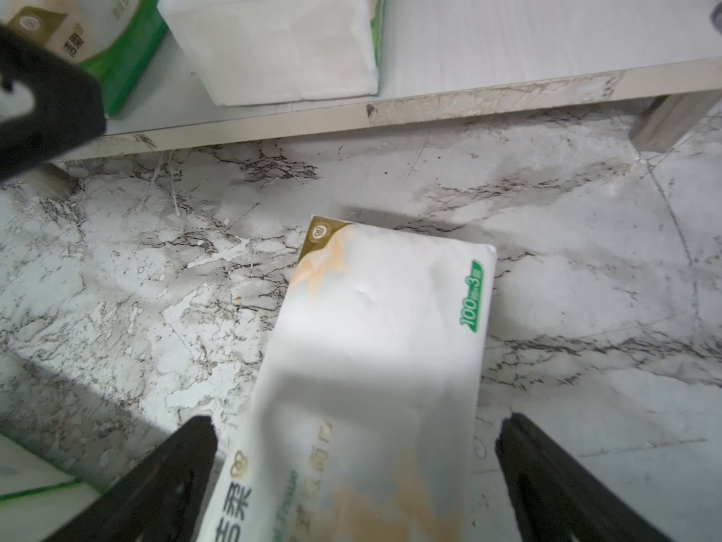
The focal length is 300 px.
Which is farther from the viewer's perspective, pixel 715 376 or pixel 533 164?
pixel 533 164

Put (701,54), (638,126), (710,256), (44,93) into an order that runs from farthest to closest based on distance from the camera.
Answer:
(638,126)
(710,256)
(701,54)
(44,93)

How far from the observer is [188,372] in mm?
192

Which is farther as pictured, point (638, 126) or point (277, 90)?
point (638, 126)

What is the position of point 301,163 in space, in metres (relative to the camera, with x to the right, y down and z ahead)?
(-0.048, -0.080, 0.239)

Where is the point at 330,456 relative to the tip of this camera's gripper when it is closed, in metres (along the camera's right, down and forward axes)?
(-0.010, 0.012, 0.010)

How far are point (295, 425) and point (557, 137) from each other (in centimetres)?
22.9

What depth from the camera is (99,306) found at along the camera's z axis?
0.730 ft

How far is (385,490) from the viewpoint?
0.101 meters

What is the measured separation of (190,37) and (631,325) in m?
0.251

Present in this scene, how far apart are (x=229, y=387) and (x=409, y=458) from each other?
0.125 m

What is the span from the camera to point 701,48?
0.438 ft

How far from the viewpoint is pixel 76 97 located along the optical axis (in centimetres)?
7.2

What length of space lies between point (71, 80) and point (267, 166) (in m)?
0.177

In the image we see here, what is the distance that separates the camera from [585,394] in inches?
6.00

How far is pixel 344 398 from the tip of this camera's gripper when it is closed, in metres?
0.018

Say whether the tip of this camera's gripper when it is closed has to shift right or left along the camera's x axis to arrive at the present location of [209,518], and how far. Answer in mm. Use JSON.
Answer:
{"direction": "left", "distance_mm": 53}

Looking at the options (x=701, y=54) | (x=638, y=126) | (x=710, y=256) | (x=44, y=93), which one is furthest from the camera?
(x=638, y=126)

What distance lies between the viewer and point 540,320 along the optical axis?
0.168 m

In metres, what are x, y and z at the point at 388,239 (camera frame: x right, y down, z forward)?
(0.012, -0.014, 0.136)

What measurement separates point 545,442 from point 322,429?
2.75 inches

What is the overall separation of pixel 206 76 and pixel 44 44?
8.4 cm

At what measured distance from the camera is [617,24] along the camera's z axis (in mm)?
146

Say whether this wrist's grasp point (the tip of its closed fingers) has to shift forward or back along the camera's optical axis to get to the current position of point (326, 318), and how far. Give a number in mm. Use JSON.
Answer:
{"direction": "forward", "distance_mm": 30}

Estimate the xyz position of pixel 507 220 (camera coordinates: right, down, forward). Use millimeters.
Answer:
(92, -30, 192)

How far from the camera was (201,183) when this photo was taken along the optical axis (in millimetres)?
251

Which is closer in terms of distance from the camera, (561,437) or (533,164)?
(561,437)
